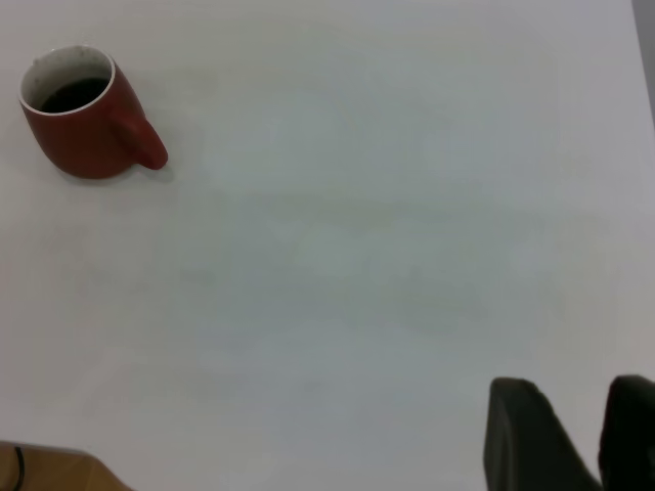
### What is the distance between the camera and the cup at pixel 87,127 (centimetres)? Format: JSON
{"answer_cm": 51.6}

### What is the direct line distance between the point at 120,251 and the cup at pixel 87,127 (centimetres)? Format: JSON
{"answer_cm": 10.7}

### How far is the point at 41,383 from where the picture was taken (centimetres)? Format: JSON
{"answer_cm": 48.6}

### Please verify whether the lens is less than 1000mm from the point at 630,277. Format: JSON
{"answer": true}

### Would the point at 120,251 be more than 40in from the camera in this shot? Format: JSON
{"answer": false}

